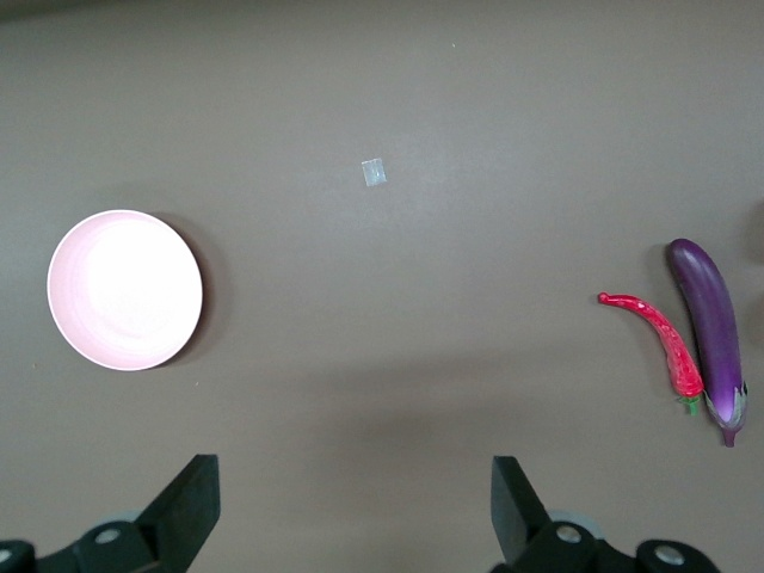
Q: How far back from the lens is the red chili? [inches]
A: ~20.7 inches.
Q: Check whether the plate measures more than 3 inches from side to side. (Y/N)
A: Y.
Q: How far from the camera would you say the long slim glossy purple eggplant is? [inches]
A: ~19.9 inches.
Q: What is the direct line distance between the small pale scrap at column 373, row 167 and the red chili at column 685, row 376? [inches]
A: ~17.1 inches.
